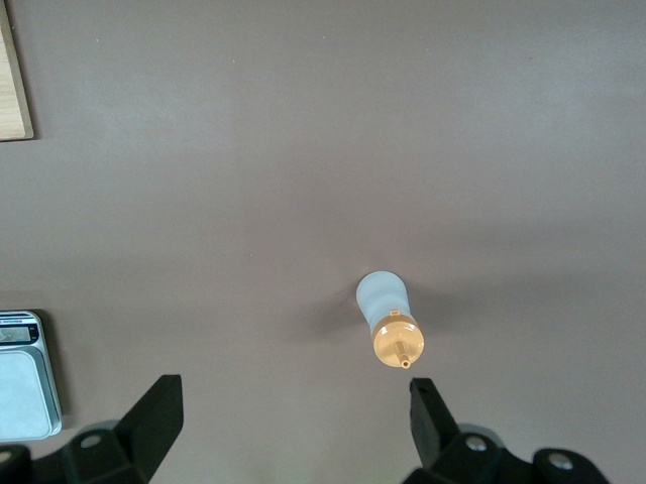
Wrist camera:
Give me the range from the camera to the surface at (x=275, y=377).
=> 59.5 centimetres
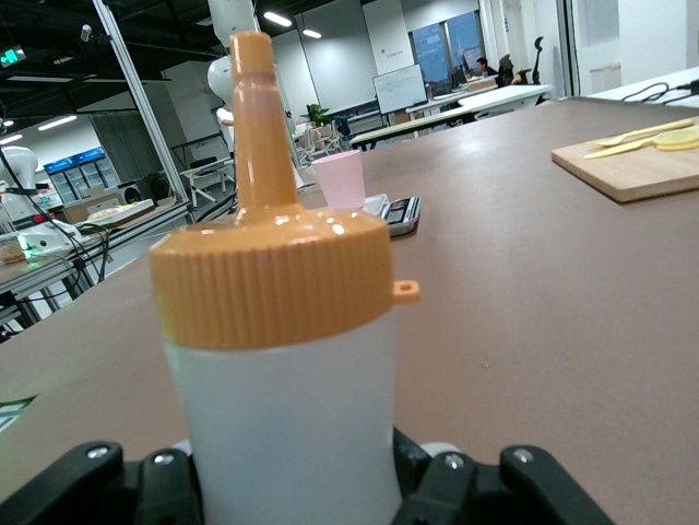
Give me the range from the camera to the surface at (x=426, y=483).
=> 10.6 centimetres
